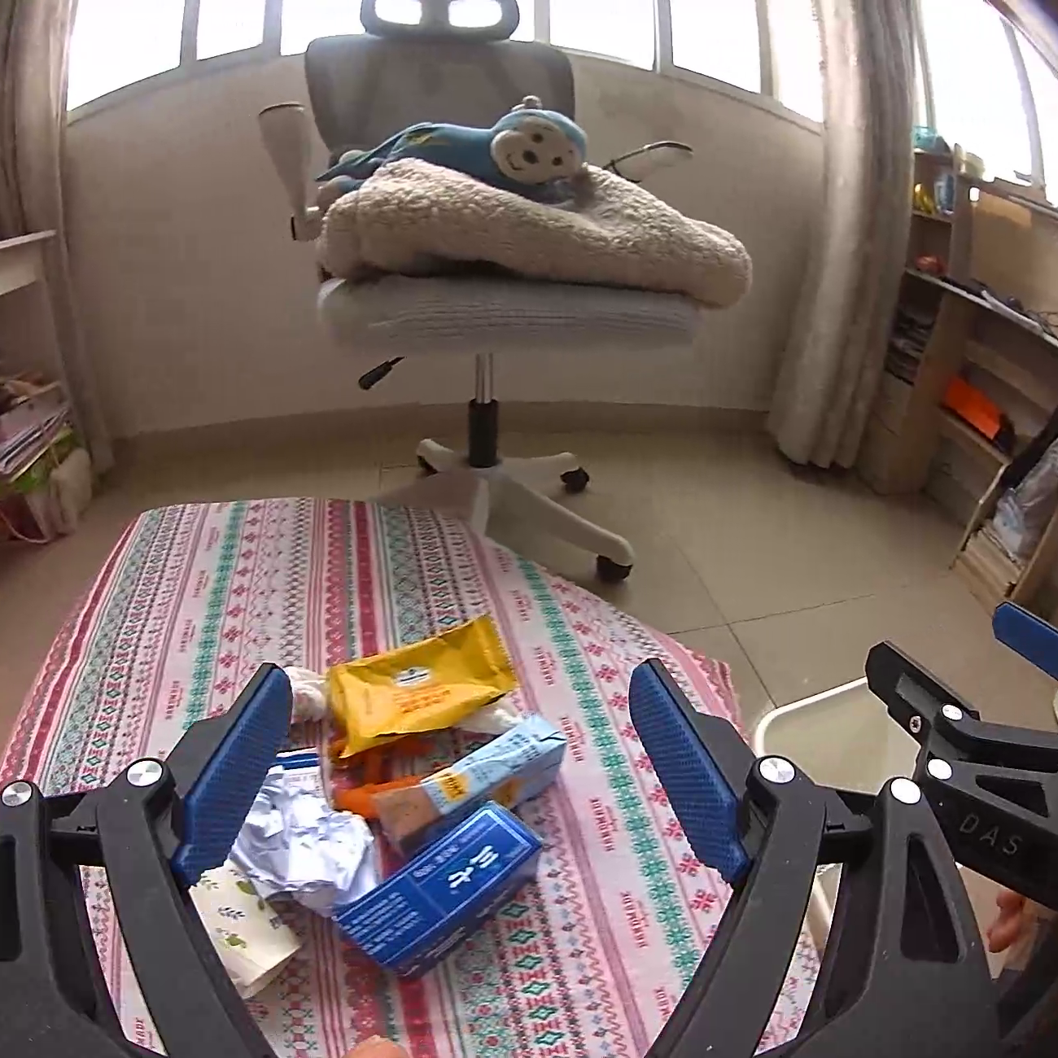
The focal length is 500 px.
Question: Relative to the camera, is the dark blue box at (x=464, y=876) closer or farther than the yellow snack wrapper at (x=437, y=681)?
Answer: closer

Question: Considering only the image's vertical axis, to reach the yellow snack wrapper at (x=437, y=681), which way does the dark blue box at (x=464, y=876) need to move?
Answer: up

